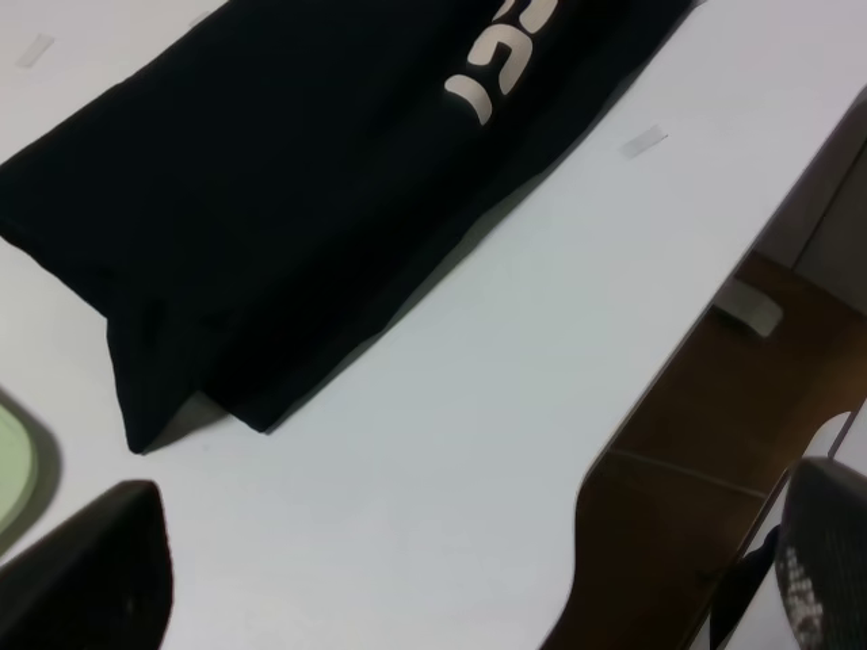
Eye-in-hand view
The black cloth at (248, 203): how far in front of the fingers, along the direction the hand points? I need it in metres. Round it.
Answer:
0.29 metres
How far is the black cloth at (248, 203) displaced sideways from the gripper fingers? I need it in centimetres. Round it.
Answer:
left: 9 centimetres
